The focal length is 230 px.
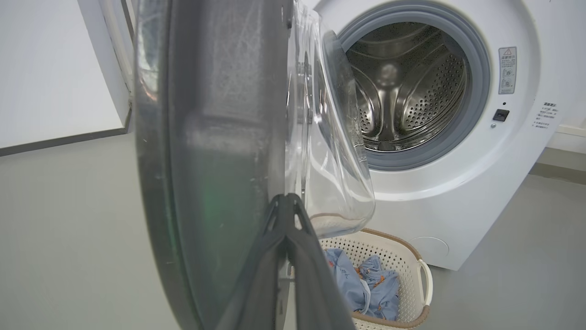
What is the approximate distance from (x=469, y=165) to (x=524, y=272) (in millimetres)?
460

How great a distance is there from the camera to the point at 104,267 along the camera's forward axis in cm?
61.1

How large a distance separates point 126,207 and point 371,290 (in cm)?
85.9

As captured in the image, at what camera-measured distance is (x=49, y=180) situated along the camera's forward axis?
0.944m

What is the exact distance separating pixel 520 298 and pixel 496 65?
606mm

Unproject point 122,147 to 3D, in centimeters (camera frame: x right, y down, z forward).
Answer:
(-93.1, -7.3, 121.1)

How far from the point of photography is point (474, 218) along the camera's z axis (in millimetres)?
503

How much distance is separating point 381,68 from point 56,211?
125.4 cm

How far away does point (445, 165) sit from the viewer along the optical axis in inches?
18.98

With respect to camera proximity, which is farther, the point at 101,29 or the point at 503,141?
the point at 101,29

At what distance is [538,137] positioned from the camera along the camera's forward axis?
1.252 ft

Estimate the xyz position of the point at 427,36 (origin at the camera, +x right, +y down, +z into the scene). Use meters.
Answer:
(0.359, -0.331, 0.587)

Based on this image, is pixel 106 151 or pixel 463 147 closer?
pixel 463 147

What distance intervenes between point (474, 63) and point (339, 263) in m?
0.490

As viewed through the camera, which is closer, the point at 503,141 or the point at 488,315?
the point at 503,141

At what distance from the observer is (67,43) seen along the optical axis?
1079 millimetres

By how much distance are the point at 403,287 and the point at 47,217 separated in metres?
1.176

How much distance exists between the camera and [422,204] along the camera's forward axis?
1.731ft

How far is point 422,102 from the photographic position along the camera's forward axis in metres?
0.708

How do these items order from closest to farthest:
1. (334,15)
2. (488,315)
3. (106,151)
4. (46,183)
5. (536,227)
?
(334,15)
(488,315)
(536,227)
(46,183)
(106,151)

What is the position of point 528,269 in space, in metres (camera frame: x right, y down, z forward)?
(0.691, 0.320, 0.623)

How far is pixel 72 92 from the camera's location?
3.897 feet

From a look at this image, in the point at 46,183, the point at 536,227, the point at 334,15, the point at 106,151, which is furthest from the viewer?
the point at 106,151
